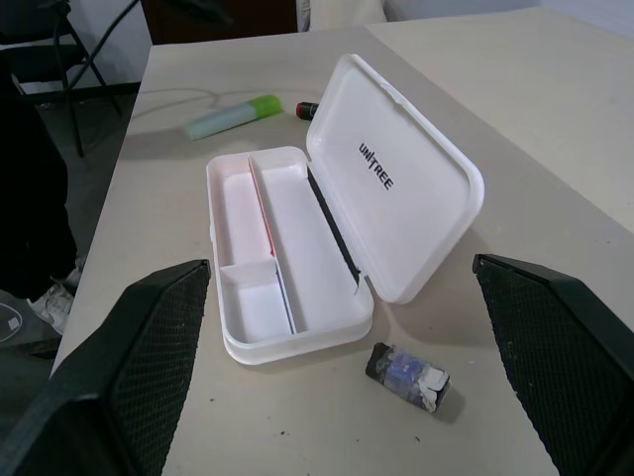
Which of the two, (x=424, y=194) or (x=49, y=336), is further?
(x=49, y=336)

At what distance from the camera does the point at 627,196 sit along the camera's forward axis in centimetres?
31.8

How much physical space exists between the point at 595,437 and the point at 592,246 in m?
0.267

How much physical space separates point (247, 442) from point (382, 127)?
19.9cm

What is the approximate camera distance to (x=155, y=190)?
34.1cm

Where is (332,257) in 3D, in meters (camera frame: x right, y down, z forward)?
(0.015, 0.013, 0.270)

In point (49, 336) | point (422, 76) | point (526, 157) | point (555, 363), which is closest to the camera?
point (555, 363)

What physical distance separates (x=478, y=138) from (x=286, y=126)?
20.3 cm

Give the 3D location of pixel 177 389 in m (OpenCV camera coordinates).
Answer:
(-0.027, 0.030, 0.078)

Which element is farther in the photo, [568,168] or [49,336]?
[49,336]

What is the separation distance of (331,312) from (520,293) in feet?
0.526

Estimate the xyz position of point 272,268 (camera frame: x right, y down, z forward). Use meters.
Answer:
(-0.024, 0.020, 0.252)

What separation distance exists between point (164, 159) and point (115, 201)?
0.073 m

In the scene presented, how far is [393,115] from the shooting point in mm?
245

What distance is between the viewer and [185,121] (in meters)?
0.442

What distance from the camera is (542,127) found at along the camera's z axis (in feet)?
1.361

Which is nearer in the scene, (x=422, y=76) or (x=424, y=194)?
(x=424, y=194)

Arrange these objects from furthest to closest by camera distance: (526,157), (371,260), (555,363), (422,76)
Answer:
(422,76), (526,157), (371,260), (555,363)

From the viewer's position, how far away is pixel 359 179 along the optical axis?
273 mm

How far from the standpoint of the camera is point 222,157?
13.23 inches

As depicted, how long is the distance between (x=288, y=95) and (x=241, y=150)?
14.0cm

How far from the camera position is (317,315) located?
0.770 ft

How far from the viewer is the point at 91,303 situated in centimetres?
24.9
